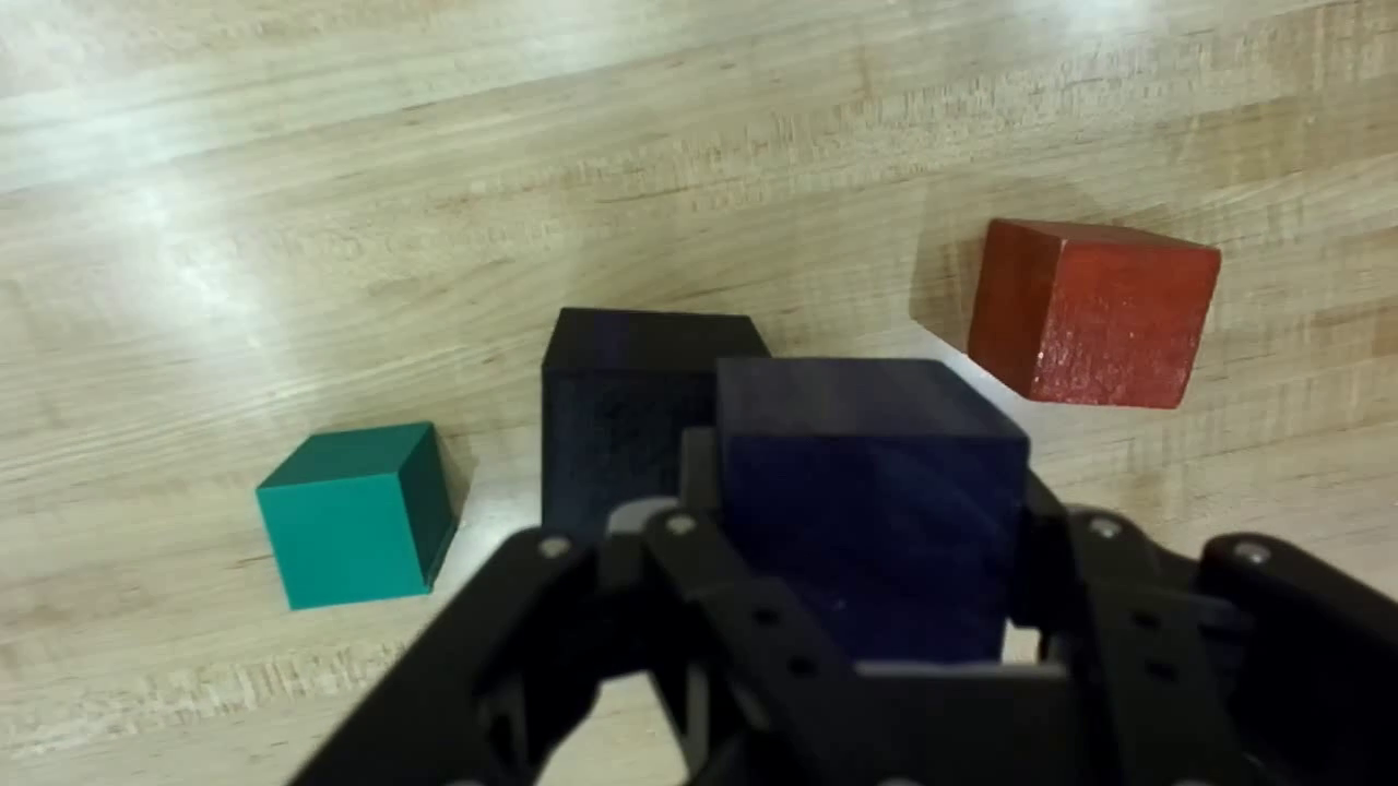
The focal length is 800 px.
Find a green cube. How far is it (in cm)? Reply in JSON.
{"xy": [352, 498], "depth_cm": 24.9}
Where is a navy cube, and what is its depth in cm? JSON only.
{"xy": [871, 454], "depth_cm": 13.2}
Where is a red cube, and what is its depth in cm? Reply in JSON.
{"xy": [1094, 293], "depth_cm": 23.4}
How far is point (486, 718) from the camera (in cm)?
8.5
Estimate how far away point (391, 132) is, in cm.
25.7
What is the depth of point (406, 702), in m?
0.086
